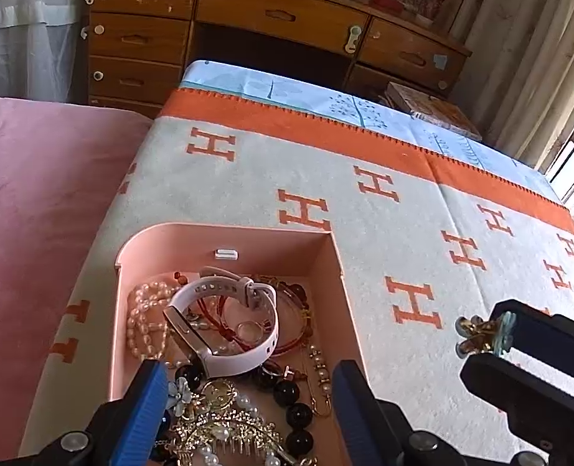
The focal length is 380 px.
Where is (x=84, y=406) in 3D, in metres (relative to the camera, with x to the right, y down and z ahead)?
(-0.111, 0.095, 0.173)

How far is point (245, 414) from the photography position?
7.33 inches

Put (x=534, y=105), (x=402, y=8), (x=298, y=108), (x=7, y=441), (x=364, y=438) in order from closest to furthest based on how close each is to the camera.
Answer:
(x=364, y=438)
(x=7, y=441)
(x=298, y=108)
(x=534, y=105)
(x=402, y=8)

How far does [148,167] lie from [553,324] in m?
0.31

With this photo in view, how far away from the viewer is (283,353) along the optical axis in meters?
0.23

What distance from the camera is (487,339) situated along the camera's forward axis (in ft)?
0.37

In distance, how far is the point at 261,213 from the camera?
0.32m

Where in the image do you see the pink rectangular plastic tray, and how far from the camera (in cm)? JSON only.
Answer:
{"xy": [330, 310], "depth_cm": 23.2}

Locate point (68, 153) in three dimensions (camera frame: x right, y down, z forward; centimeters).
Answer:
(-31.5, -12.3, 48.6)

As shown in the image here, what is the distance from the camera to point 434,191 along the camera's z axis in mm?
427

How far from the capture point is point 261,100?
461mm

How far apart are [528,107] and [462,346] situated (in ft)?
2.95

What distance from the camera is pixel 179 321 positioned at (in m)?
0.19

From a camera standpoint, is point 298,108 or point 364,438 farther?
point 298,108

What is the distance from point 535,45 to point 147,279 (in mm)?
1032

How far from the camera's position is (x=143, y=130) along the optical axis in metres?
0.56

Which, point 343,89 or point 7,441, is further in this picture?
point 343,89

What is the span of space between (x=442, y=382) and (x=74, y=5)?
1358mm
